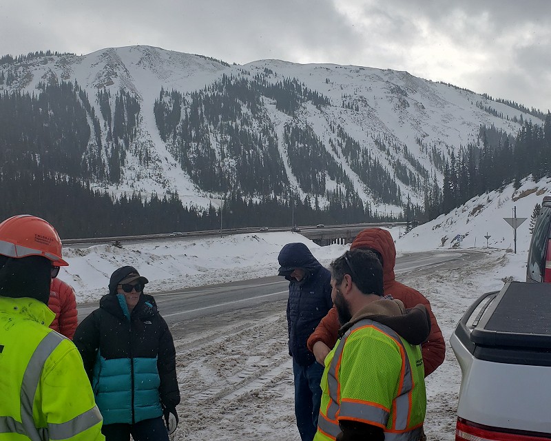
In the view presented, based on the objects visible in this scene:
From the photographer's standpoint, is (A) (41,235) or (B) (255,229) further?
(B) (255,229)

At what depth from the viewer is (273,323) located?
32.1 ft

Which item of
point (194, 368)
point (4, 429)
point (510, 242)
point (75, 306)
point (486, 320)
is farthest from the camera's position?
point (510, 242)

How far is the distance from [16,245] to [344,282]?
1482 mm

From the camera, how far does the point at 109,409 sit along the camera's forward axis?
10.4ft

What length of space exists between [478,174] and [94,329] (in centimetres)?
8228

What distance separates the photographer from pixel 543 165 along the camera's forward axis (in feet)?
193

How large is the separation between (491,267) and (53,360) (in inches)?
856

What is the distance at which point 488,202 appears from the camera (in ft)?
200

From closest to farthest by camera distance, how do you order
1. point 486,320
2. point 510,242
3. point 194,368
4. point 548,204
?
point 486,320
point 548,204
point 194,368
point 510,242

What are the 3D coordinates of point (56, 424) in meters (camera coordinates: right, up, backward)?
(-0.74, -0.69, -1.66)

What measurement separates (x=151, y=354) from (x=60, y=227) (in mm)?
77508

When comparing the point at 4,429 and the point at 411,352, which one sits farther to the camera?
the point at 411,352

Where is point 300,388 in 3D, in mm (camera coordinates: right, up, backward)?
(207, -1386, -4051)

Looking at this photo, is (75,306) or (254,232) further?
(254,232)

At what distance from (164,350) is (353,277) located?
1615 mm

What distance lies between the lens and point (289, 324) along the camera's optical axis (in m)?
4.29

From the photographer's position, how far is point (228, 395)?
562cm

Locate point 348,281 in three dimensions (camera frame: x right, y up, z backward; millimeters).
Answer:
(363, -302, -2436)

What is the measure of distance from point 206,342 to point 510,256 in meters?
20.5

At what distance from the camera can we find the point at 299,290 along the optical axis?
4176mm

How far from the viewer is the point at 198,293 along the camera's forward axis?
1480 cm

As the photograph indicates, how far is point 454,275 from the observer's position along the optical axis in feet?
58.0
